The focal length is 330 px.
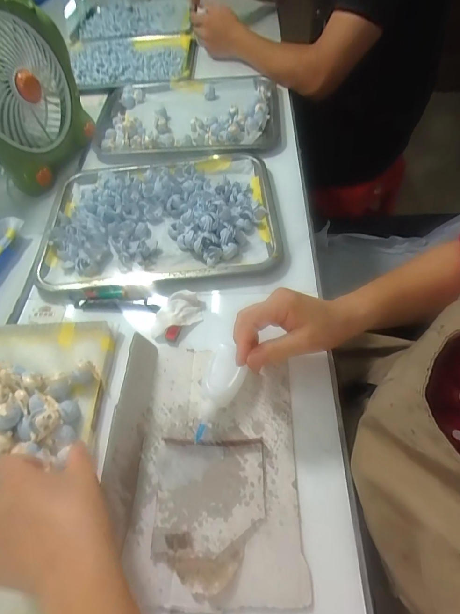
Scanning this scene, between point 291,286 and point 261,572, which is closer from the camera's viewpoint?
point 261,572

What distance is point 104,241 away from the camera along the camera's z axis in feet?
1.643

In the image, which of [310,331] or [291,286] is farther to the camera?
[291,286]

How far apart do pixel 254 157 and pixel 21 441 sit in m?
0.525

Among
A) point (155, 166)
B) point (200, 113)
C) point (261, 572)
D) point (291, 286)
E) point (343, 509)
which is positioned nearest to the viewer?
point (261, 572)

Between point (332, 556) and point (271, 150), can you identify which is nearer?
point (332, 556)

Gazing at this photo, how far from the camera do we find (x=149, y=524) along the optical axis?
30.6 cm

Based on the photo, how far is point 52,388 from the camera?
367mm

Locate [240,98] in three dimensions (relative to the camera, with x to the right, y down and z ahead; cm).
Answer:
(2.3, -42.9, 68.6)

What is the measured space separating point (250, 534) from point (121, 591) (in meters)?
0.129

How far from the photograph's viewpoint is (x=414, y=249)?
0.900m

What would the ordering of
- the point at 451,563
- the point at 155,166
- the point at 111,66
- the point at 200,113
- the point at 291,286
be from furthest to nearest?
the point at 111,66 > the point at 200,113 > the point at 155,166 > the point at 291,286 > the point at 451,563

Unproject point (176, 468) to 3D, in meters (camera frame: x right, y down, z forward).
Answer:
(-0.053, 0.159, 0.329)

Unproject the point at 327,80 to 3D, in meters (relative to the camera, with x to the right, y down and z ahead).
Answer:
(0.240, -0.553, 0.818)

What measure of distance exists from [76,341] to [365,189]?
1.103 metres

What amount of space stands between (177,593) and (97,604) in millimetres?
114

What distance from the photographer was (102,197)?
1.721 feet

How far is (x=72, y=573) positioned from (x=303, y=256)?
1.327 ft

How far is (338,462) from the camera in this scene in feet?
1.103

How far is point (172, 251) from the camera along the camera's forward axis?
0.493m

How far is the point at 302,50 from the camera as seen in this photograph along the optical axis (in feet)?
2.309

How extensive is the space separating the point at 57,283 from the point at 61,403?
18.4cm

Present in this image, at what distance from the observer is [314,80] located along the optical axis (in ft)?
2.691
